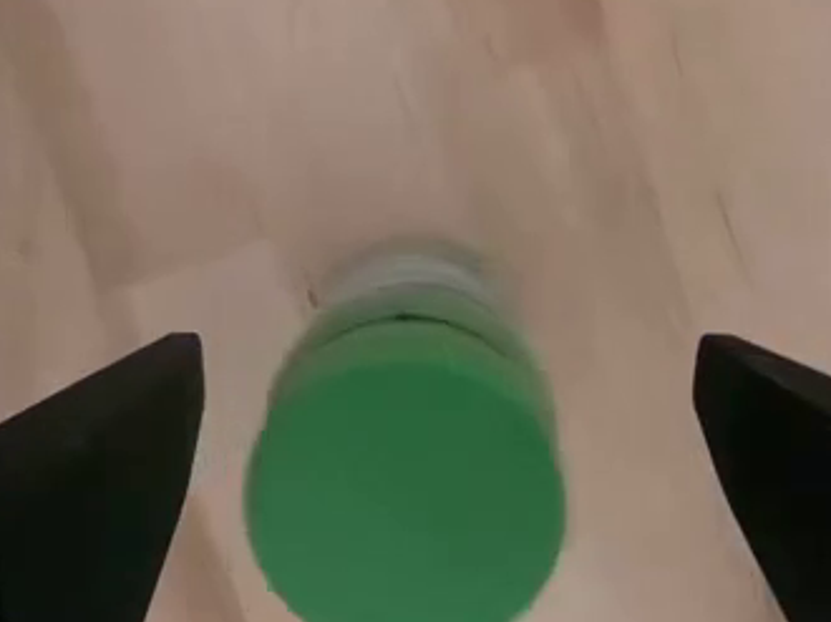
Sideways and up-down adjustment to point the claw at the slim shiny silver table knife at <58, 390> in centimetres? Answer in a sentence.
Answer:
I can't answer that: there isn't a slim shiny silver table knife in the photo.
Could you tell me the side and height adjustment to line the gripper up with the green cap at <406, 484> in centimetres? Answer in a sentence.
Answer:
To aim the arm at the green cap at <406, 484>, jog it 0.7 cm left and 1.2 cm down.
